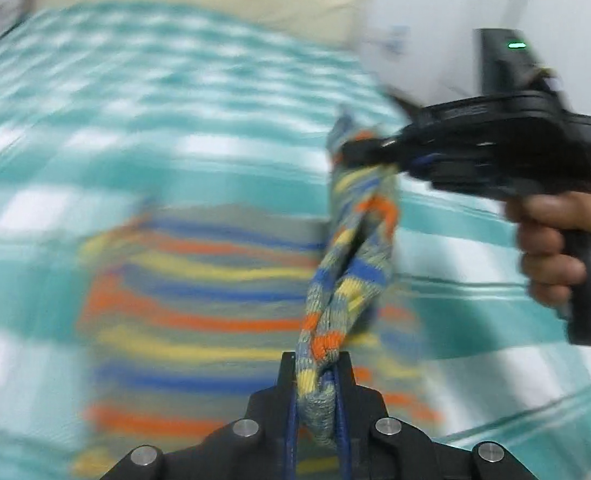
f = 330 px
How far off is the spot at pixel column 200, row 88 from whoever took this picture? Measure in centimeters.

Around 80.2 cm

Using depth, how far is the spot at pixel column 71, row 255 from the spot at pixel column 553, row 45? Measure in centimeters.

Around 180.4 cm

Compare the depth of the spot at pixel column 548, row 312 and the spot at pixel column 95, row 386. Which is farther?

The spot at pixel column 548, row 312

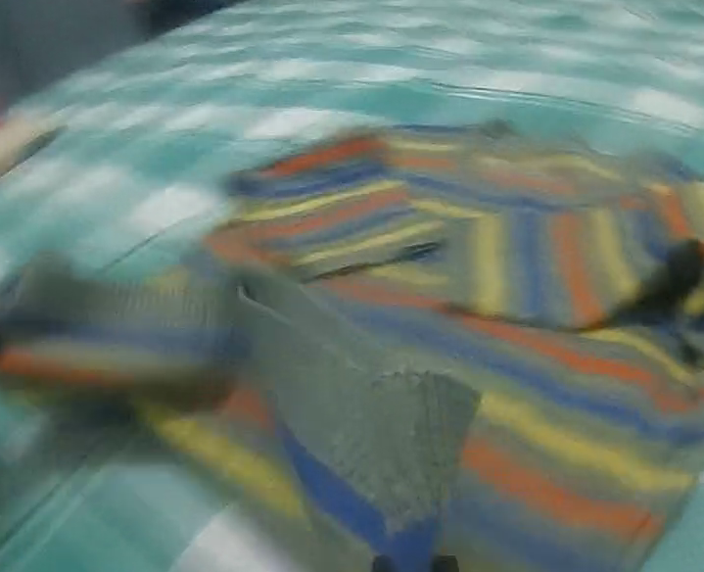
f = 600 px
How far off is the spot at pixel column 501, row 536 from whoever took this picture? Measure in centimeters.

Around 22.0 cm

Using depth, how far is the spot at pixel column 672, row 377 from the spot at pixel column 19, row 98? Measure in centimeters.

Around 223.2 cm

Compare the depth of the spot at pixel column 92, row 172 and the spot at pixel column 19, row 98. Which is farther?

The spot at pixel column 19, row 98

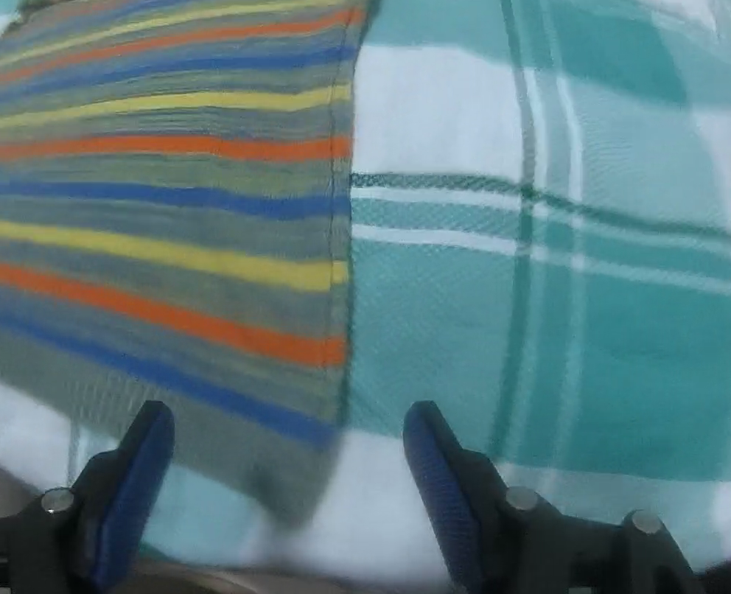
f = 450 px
How far off is the spot at pixel column 677, row 355 from whoever took this picture? Measure in centimeters.

Around 13.9 cm

Using depth, how far is the spot at pixel column 420, row 388 from the spot at pixel column 677, row 355? Measure in centimeters.

Around 9.9 cm

Compare the depth of the spot at pixel column 91, row 270 and the spot at pixel column 67, row 86. Which is farther?

The spot at pixel column 67, row 86

